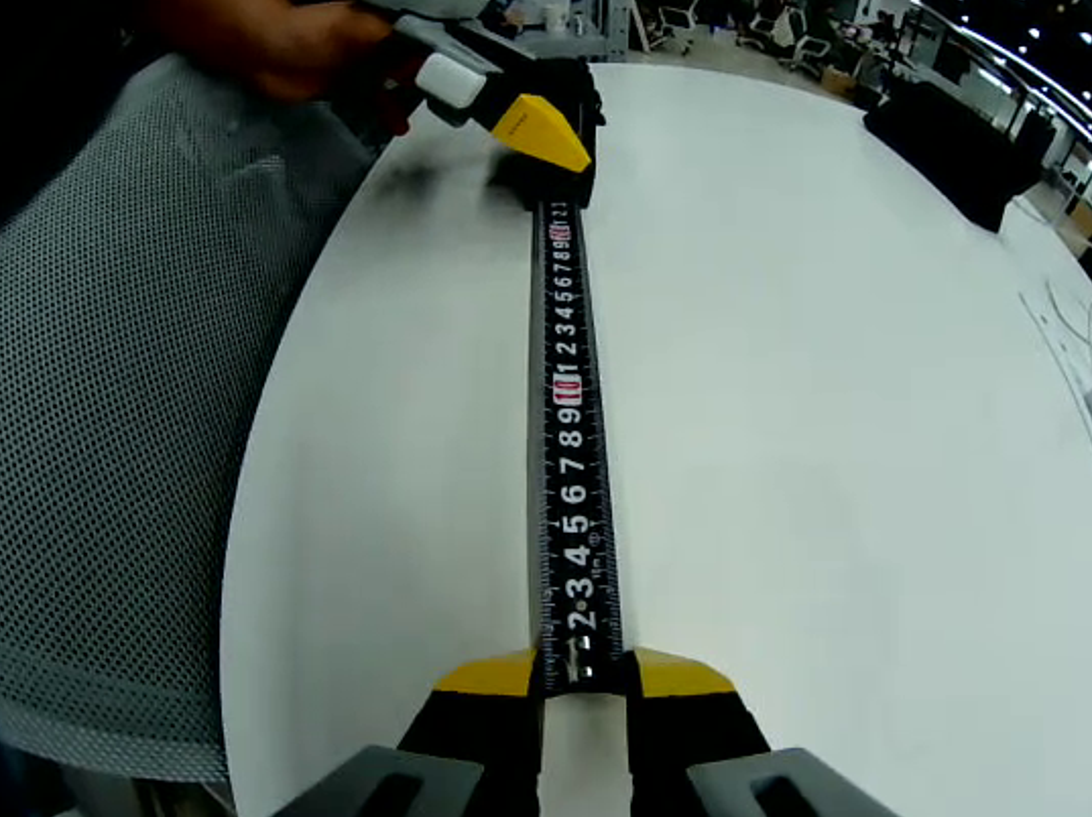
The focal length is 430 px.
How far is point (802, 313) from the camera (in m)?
0.19
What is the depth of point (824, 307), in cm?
18.9
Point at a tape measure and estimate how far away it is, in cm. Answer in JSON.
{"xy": [576, 566], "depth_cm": 12.5}
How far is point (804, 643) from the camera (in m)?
0.12
